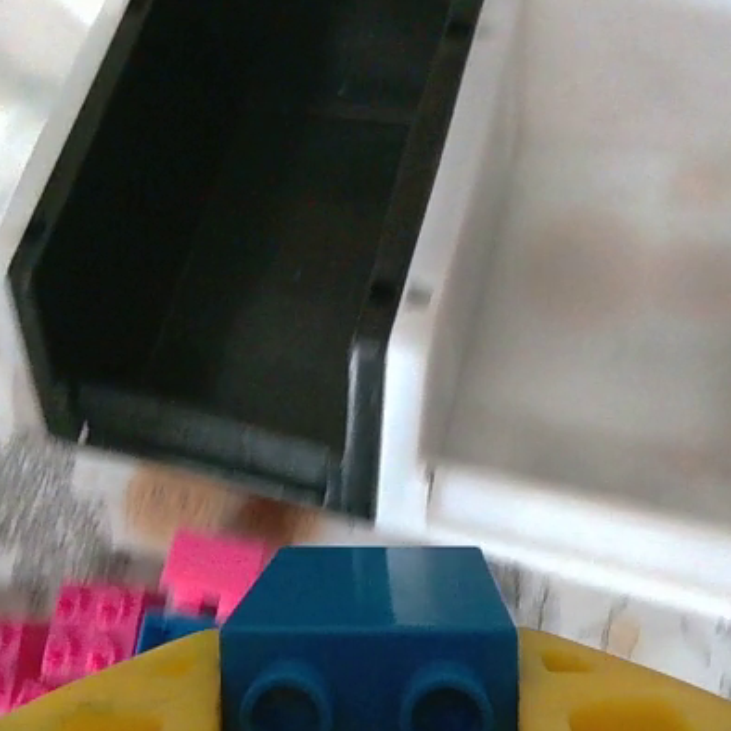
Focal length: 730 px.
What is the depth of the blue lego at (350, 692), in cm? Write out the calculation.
Physical span: about 3.0 cm
Opposite edges: (223, 692), (516, 692)
Span in the image = 516 - 223 = 293 px
Distance = focal length * physical span / span in the image = 730 * 3.0 / 293 = 7.5 cm
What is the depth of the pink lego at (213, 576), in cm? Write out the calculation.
Physical span: about 2.7 cm
Opposite edges: (202, 613), (225, 537)
Span in the image = sqrt((225 - 202)^2 + (613 - 537)^2) = 79 px
Distance = focal length * physical span / span in the image = 730 * 2.7 / 79 = 24.9 cm
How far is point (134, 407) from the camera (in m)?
0.235
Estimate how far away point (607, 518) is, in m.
0.197
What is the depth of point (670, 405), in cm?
24.5
